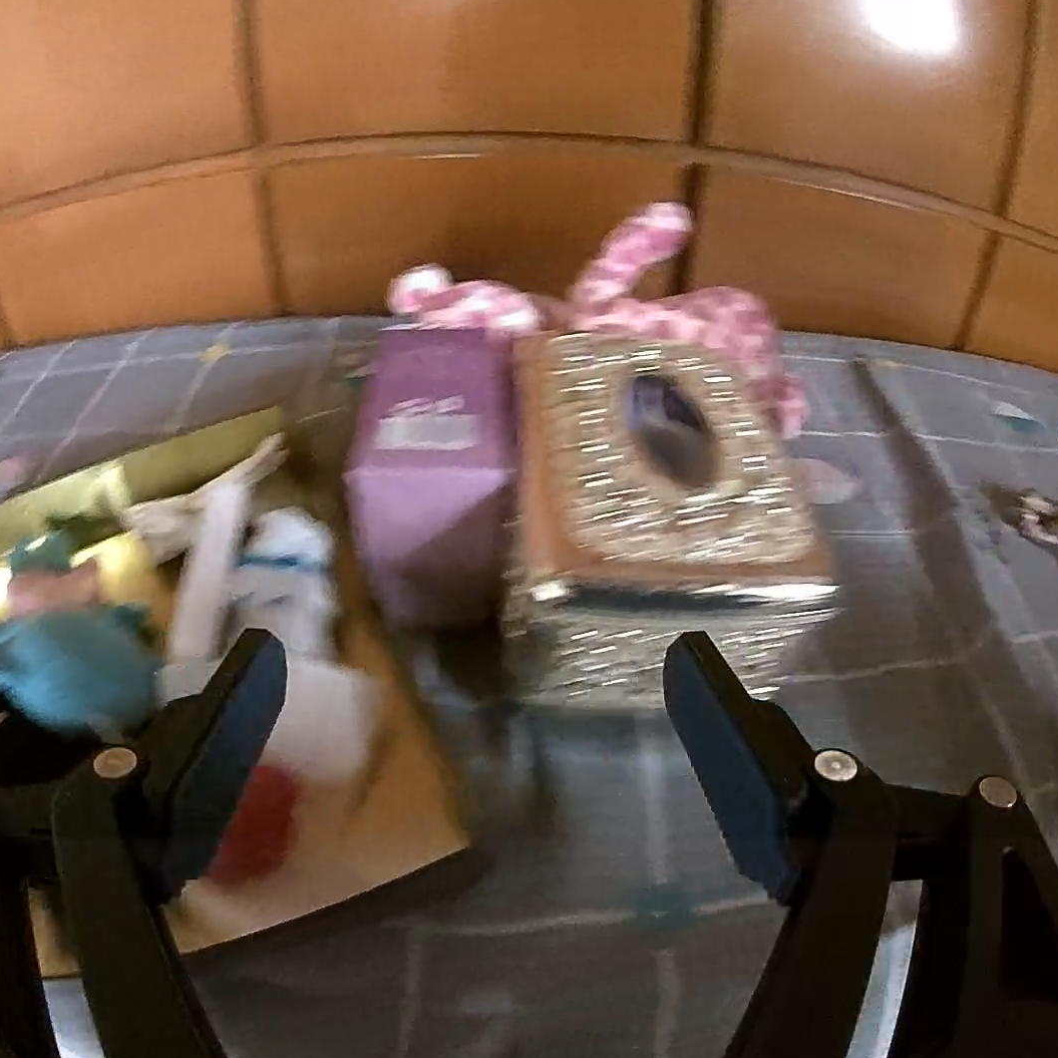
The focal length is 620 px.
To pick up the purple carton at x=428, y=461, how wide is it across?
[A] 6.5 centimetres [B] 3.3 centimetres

A

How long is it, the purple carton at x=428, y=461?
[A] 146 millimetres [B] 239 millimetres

A

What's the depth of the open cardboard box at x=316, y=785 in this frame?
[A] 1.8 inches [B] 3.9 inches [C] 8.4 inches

C

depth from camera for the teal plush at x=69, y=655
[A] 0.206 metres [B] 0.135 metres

A

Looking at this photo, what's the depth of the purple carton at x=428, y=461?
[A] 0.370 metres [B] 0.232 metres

B

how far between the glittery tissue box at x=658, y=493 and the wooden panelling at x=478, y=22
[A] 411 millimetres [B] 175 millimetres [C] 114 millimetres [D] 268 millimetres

A

